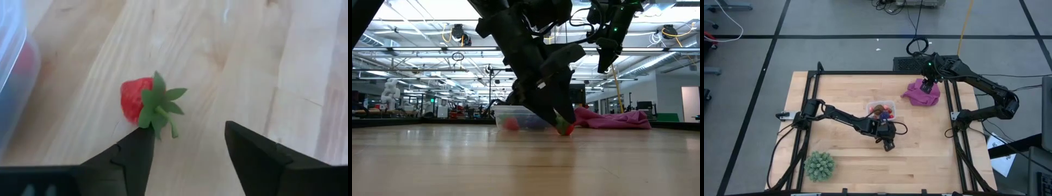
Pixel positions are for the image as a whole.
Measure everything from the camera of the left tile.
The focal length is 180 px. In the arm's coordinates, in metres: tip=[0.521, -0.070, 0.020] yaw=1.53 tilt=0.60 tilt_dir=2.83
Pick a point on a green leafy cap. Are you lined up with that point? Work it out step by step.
Green leafy cap: pixel (154, 99)
Spot straight below the gripper: (184, 131)
Gap right in the image ≈ -0.024 m
Gap up in the image ≈ 0.019 m
Image right, in the arm's axes = (cos(yaw), sin(yaw)) = (cos(1.53), sin(1.53)) = (0.041, 0.999)
Image up, in the arm's axes = (-sin(yaw), cos(yaw)) = (-0.999, 0.041)
Move = gap right * image right + gap up * image up = -0.024 * (0.041, 0.999) + 0.019 * (-0.999, 0.041) = (-0.020, -0.023) m
Goal = tip + move = (0.521, -0.070) + (-0.020, -0.023) = (0.501, -0.093) m
Length of the move = sqrt((-0.020)^2 + (-0.023)^2) = 0.030 m
Lined up (within 0.02 m)? 0.030 >= 0.02, so no
